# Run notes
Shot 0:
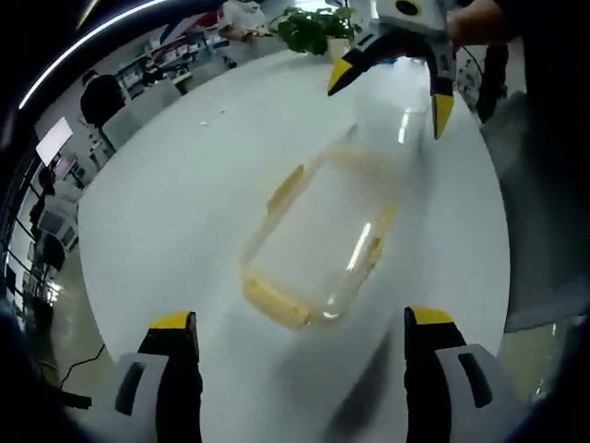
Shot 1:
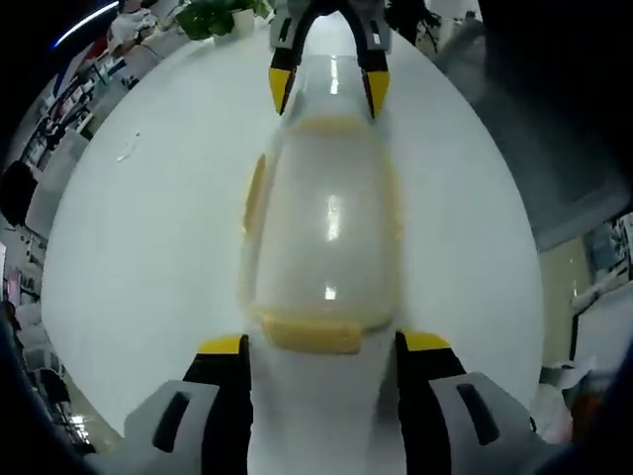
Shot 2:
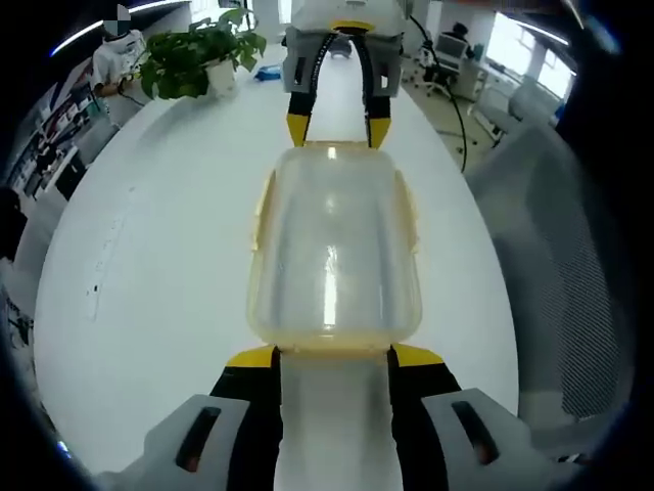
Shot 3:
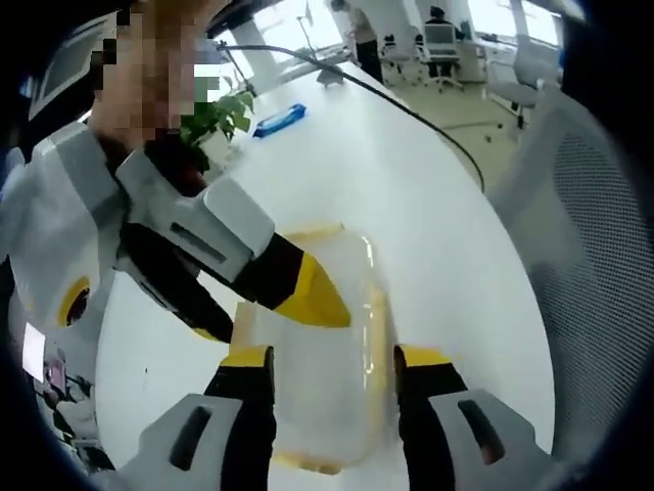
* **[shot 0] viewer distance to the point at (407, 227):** 17.5 cm
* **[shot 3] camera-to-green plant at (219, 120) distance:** 47.3 cm
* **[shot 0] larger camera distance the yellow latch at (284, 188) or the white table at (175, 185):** the white table
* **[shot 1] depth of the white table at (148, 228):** 16.9 cm
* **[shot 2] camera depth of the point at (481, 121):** 198.9 cm
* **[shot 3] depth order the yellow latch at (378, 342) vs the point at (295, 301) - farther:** the yellow latch at (378, 342)
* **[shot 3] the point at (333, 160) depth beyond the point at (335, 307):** 26.2 cm
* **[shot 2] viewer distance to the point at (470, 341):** 17.1 cm
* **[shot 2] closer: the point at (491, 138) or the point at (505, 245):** the point at (505, 245)
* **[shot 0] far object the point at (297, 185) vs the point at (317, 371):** the point at (297, 185)
